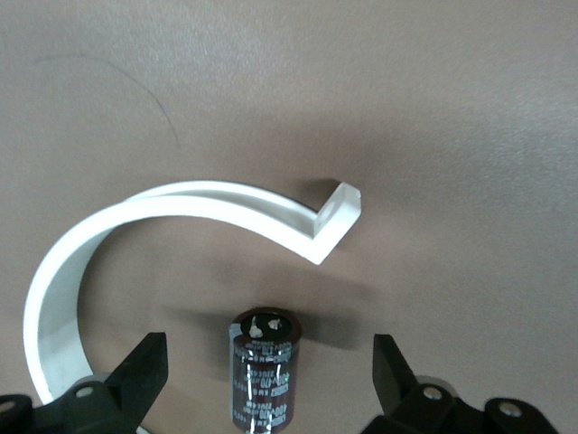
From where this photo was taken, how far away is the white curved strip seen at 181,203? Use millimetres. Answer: about 122 millimeters
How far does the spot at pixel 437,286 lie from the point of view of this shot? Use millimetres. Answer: about 149 millimeters
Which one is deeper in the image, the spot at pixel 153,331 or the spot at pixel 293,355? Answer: the spot at pixel 153,331
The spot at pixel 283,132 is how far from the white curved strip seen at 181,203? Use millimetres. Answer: about 47 millimeters
